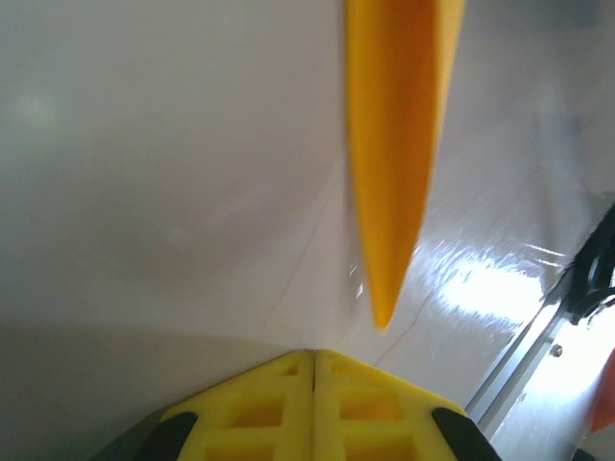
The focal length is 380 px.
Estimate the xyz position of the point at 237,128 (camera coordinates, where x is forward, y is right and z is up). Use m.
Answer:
(0.064, -0.012, 0.017)

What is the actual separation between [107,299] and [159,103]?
30mm

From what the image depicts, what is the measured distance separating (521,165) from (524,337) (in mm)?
125

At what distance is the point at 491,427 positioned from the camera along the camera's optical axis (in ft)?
0.730

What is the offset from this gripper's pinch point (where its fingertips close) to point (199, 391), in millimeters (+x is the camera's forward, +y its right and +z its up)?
(-20, -23, 3)

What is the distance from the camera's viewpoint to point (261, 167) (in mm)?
69

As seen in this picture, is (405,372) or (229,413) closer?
(229,413)

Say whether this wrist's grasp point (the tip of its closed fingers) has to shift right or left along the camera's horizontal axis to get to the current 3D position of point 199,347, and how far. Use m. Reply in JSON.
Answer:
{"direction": "left", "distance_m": 0.022}

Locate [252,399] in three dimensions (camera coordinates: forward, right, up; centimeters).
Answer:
(7.1, -1.1, -3.2)

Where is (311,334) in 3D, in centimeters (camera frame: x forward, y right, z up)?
(9.2, 0.1, -2.5)

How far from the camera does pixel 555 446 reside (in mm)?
434

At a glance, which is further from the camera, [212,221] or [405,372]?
[405,372]

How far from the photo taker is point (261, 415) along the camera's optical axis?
2.85 inches

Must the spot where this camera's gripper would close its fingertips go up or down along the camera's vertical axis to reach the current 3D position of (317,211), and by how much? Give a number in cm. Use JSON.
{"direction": "up", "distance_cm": 3.9}

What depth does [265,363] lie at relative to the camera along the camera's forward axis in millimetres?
84

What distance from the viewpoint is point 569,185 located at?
20.3cm

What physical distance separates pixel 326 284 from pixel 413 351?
60 millimetres

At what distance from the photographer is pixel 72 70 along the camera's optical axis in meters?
0.047

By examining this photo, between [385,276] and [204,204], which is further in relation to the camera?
[385,276]

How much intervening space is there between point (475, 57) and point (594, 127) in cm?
14.8

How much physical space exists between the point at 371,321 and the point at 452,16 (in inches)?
3.21

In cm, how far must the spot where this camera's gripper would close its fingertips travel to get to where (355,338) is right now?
1.7

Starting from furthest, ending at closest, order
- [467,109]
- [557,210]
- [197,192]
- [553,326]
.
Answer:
[553,326] → [557,210] → [467,109] → [197,192]

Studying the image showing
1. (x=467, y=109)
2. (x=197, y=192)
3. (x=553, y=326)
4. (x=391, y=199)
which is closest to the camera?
(x=197, y=192)

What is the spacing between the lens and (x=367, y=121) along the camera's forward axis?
81 mm

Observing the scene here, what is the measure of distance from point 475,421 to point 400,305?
0.135 metres

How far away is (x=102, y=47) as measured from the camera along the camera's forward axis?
48 millimetres
